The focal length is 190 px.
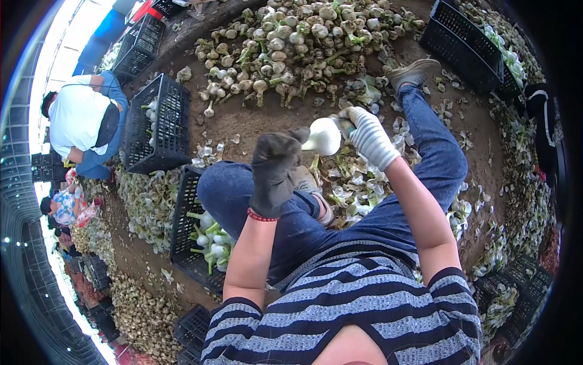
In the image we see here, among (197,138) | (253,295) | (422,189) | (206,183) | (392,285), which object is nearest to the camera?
(392,285)

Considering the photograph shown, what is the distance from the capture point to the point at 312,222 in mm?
459

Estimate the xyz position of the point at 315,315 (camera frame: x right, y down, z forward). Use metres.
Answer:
(0.043, 0.172, 0.205)

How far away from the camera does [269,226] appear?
0.347 m

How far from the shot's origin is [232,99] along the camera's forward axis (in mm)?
816

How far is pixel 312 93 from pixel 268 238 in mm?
633

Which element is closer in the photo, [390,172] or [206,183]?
[390,172]

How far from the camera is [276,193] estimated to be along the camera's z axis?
0.304 m

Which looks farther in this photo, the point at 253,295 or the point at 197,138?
the point at 197,138

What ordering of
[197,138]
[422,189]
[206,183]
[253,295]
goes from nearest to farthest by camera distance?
[422,189] < [253,295] < [206,183] < [197,138]

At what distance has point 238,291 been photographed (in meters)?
0.327

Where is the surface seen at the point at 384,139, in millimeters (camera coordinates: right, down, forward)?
(182, -87, 296)

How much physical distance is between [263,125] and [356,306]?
0.746 meters

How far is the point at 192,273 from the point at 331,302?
2.196ft

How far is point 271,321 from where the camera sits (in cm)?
21.6

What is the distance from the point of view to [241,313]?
0.838 feet

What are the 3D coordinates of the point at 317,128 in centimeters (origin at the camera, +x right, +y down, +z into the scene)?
(5.6, -9.7, 29.8)

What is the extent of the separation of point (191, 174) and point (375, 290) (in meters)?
0.675

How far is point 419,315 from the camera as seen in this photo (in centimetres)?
14.3

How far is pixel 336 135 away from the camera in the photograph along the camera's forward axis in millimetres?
298

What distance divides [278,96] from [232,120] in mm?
242

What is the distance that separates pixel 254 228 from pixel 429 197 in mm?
328
